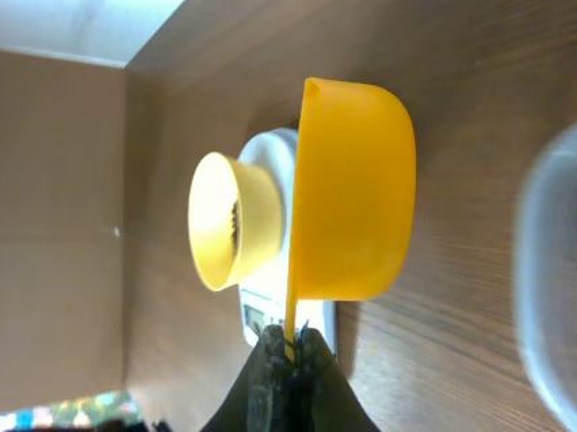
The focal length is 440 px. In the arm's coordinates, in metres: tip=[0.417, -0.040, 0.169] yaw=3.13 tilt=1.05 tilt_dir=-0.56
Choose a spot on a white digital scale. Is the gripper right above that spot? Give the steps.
White digital scale: at (270, 148)
Where the gripper would land: (553, 295)
Gap right in the image ≈ -0.258 m
Gap up in the image ≈ 0.083 m
Image right, in the arm's axes = (cos(yaw), sin(yaw)) = (cos(3.13), sin(3.13)) = (-1.000, 0.012)
Image up, in the arm's axes = (-sin(yaw), cos(yaw)) = (-0.012, -1.000)
Move = gap right × image right + gap up × image up = -0.258 × (-1.000, 0.012) + 0.083 × (-0.012, -1.000) = (0.257, -0.086) m
New position = tip + move = (0.417, -0.040) + (0.257, -0.086) = (0.674, -0.126) m
Distance to move = √(0.257² + (-0.086)²) = 0.271 m
Lined up (within 0.02 m)? 0.271 ≥ 0.02, so no
